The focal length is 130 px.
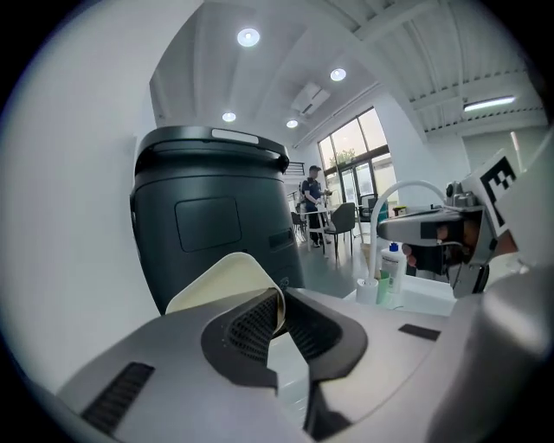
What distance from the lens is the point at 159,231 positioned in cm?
24.3

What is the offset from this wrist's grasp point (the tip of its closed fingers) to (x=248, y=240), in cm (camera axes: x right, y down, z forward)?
(-9.6, -0.3, 25.8)

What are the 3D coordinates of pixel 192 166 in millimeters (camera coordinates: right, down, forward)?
(-218, -143, 283)

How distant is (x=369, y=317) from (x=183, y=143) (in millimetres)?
403

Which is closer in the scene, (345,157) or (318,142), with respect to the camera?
(345,157)

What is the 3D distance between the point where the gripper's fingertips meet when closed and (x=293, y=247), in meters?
0.397

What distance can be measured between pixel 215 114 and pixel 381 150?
6312 mm

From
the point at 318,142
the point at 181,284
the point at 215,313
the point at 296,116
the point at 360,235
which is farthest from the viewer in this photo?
the point at 318,142

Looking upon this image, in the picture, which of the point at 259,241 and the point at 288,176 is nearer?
the point at 259,241

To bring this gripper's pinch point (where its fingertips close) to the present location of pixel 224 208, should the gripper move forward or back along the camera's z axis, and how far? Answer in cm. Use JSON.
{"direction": "forward", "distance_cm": 22.1}

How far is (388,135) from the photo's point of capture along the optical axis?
295.0cm

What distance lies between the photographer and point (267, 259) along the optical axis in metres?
0.404

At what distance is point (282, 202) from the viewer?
0.489 m

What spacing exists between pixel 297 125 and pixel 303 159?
5.712 ft

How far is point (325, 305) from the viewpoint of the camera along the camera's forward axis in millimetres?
73

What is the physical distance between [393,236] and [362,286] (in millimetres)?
210

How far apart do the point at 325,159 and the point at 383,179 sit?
3044 mm

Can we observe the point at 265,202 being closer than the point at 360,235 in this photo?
Yes

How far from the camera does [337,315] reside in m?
0.061

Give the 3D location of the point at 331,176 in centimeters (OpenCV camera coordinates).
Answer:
(251.6, -223.9, 582.3)

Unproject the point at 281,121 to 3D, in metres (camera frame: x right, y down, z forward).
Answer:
(0.147, -4.643, 5.114)

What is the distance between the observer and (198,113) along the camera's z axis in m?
3.666

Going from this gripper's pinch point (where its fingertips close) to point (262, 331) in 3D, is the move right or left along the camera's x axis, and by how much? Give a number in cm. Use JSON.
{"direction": "left", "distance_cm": 2.0}

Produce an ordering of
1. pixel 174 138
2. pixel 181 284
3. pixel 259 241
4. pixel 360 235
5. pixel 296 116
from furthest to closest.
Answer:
1. pixel 296 116
2. pixel 360 235
3. pixel 259 241
4. pixel 181 284
5. pixel 174 138

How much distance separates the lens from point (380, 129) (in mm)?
3255

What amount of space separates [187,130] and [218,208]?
0.672 feet

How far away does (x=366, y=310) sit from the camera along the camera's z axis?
0.060m
